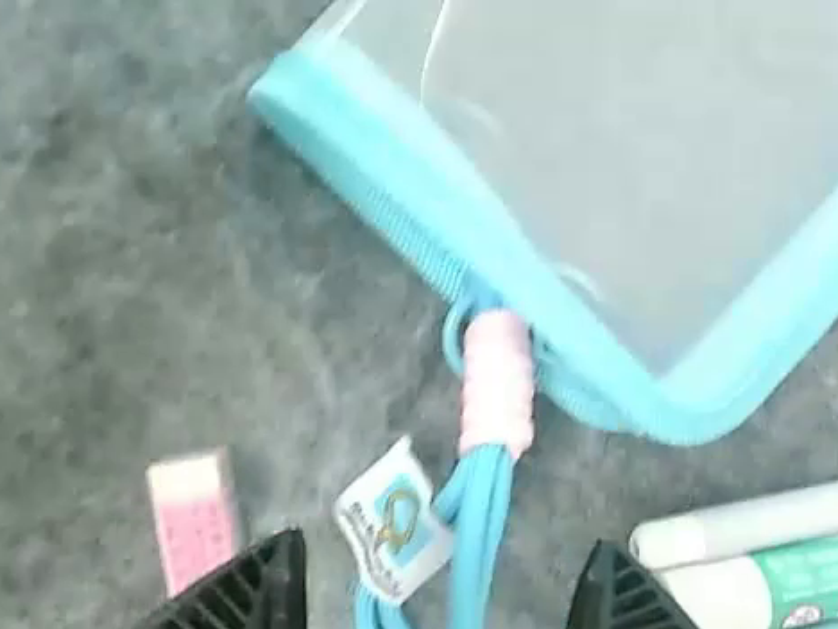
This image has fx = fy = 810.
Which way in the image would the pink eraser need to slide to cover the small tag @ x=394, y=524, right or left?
right
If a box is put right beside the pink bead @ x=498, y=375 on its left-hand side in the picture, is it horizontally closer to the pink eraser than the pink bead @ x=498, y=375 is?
yes
